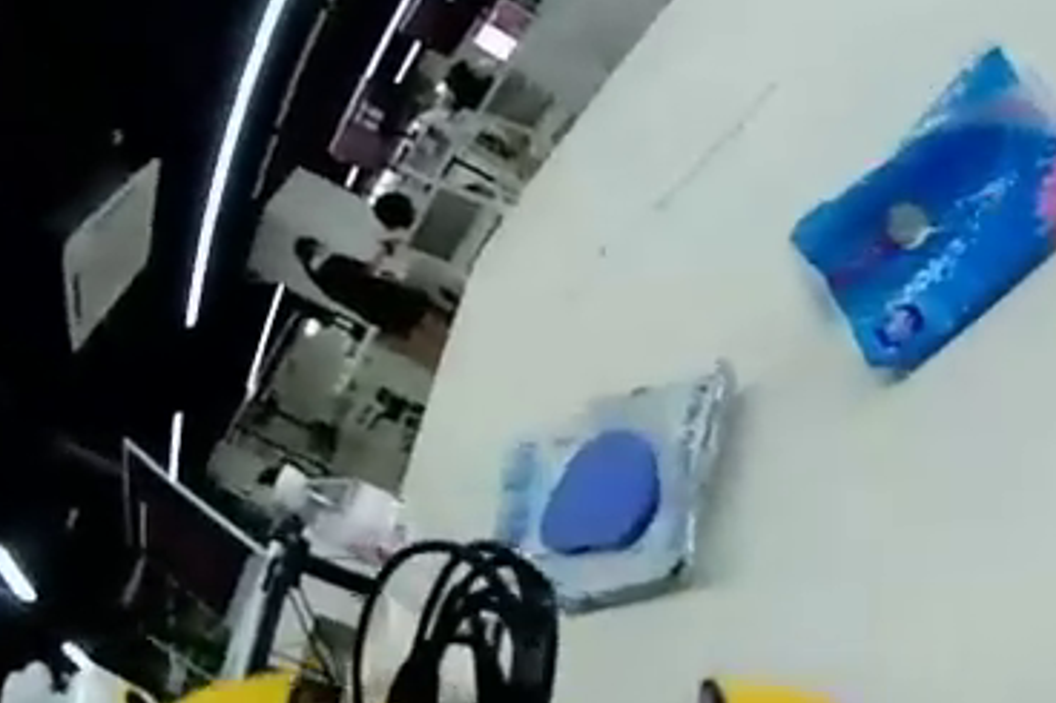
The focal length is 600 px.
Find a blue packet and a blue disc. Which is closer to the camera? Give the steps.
Blue packet: at (985, 187), depth: about 16.0 cm
Blue disc: at (604, 503), depth: about 33.0 cm
Depths: 16.0 < 33.0
Answer: blue packet
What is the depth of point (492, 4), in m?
2.73
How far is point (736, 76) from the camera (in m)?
0.44
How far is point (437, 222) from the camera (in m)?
2.94
